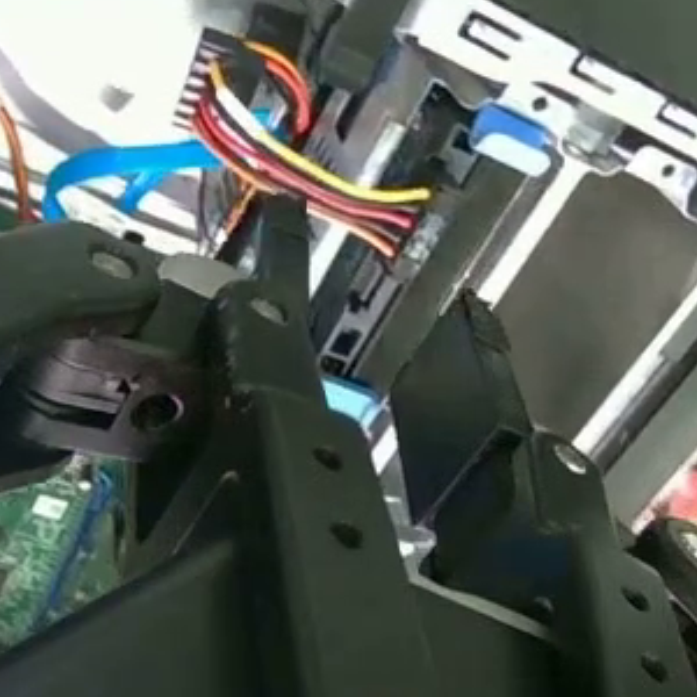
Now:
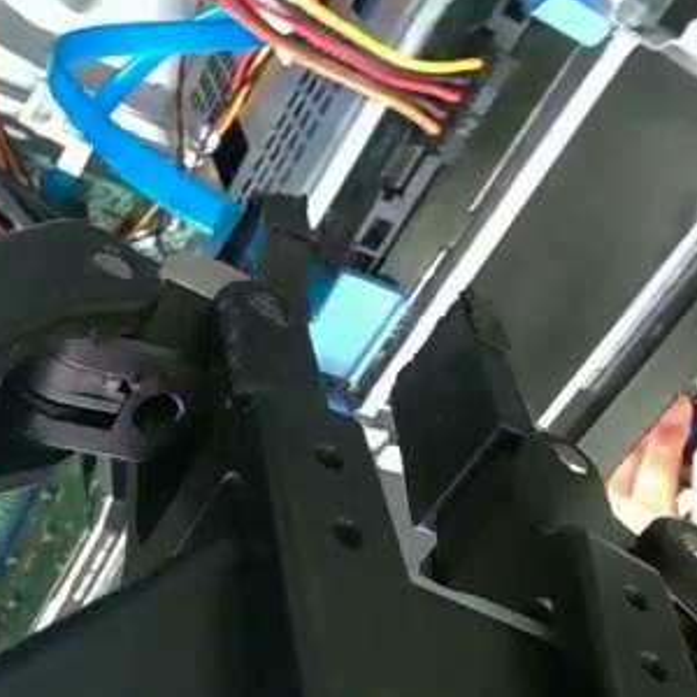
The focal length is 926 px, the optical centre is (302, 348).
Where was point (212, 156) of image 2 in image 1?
[224, 251]
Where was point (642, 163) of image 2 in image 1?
[622, 269]
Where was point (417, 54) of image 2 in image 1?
[373, 185]
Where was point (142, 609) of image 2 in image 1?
on the gripper
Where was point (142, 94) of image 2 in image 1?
[175, 185]
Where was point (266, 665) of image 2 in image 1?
on the gripper
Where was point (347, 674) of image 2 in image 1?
on the gripper
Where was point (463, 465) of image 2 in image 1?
on the gripper
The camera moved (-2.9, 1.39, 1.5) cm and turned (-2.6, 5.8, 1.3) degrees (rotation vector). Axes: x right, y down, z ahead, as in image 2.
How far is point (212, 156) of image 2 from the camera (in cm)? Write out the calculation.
Match in image 1: (224, 251)
Lens distortion: small
Corrected for the turn = (224, 251) rotated by (2.6, -5.8, -1.3) degrees = (125, 210)
Shift in x = 125 - 212 = -87 px
Pixels from centre = 125 - 302 = -177 px
Depth = (focal length * move right - pixels from centre * move ahead) / shift = (926 * (-2.9) - (-177) * 1.5) / (-87) = (-2685.4 - (-265.5)) / (-87) = -2419.9 / (-87) = 27.8 cm
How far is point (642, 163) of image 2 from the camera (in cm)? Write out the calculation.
Match in image 1: (622, 269)
Lens distortion: small
Corrected for the turn = (622, 269) rotated by (2.6, -5.8, -1.3) degrees = (519, 223)
Shift in x = 519 - 642 = -123 px
Pixels from centre = 519 - 302 = 217 px
Depth = (focal length * move right - pixels from centre * move ahead) / shift = (926 * (-2.9) - 217 * 1.5) / (-123) = (-2685.4 - 325.5) / (-123) = -3010.9 / (-123) = 24.5 cm
